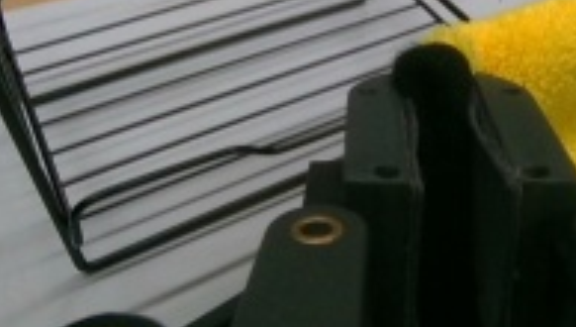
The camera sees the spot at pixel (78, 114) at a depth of 33 centimeters.
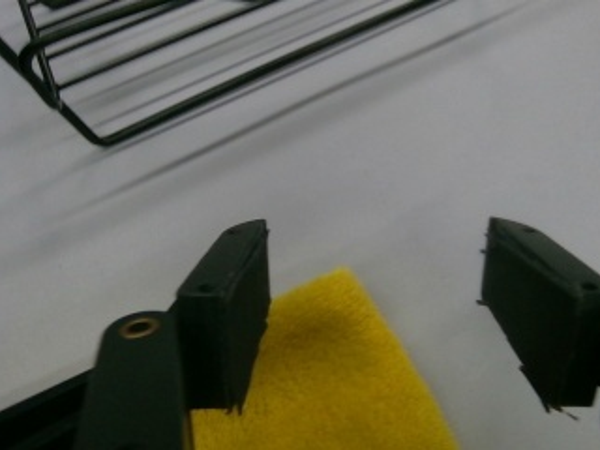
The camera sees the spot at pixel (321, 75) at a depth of 18 centimeters.
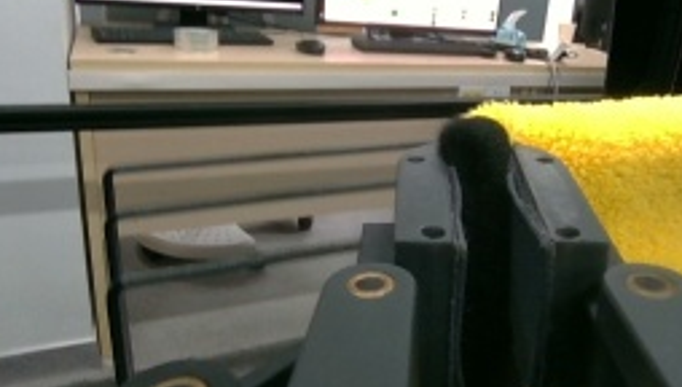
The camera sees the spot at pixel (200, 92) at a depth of 133 centimeters.
